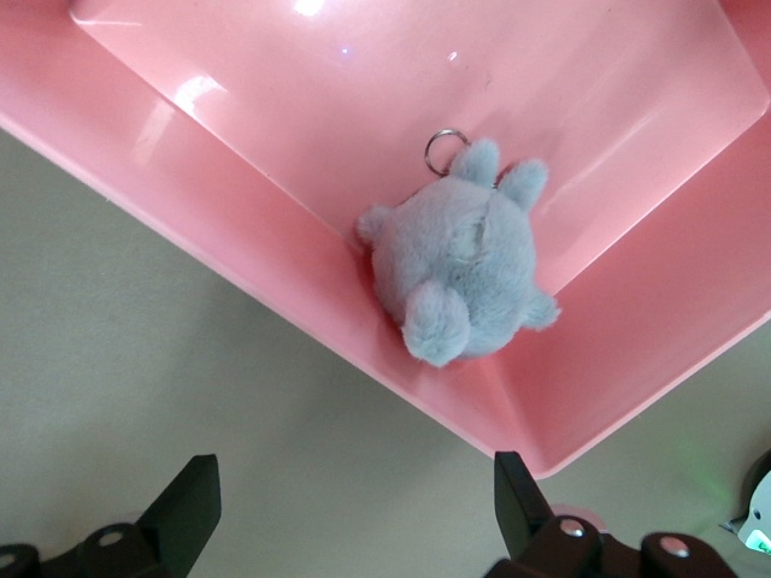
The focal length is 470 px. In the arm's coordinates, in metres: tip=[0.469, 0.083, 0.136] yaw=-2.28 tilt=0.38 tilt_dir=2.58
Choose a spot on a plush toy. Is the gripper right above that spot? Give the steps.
Plush toy: at (453, 249)
Going straight down, the gripper lands at: (353, 282)
Offset right in the image ≈ 0.046 m
Offset up in the image ≈ 0.048 m
Image right, in the arm's axes = (cos(yaw), sin(yaw)) = (cos(-2.28), sin(-2.28)) = (-0.651, -0.759)
Image up, in the arm's axes = (-sin(yaw), cos(yaw)) = (0.759, -0.651)
Move = offset right × image right + offset up × image up = 0.046 × (-0.651, -0.759) + 0.048 × (0.759, -0.651) = (0.006, -0.066) m
New position = tip + move = (0.469, 0.083) + (0.006, -0.066) = (0.475, 0.017) m
Distance to move = √(0.006² + (-0.066)²) = 0.066 m
Lined up (within 0.02 m)? 0.066 ≥ 0.02, so no
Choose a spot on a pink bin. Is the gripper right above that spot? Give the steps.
Pink bin: at (245, 125)
Going straight down, the gripper lands at: (353, 282)
Offset right in the image ≈ -0.052 m
Offset up in the image ≈ 0.093 m
Image right, in the arm's axes = (cos(yaw), sin(yaw)) = (cos(-2.28), sin(-2.28)) = (-0.651, -0.759)
Image up, in the arm's axes = (-sin(yaw), cos(yaw)) = (0.759, -0.651)
Move = offset right × image right + offset up × image up = -0.052 × (-0.651, -0.759) + 0.093 × (0.759, -0.651) = (0.104, -0.021) m
New position = tip + move = (0.469, 0.083) + (0.104, -0.021) = (0.573, 0.062) m
Distance to move = √(0.104² + (-0.021)²) = 0.106 m
Lined up (within 0.02 m)? 0.106 ≥ 0.02, so no
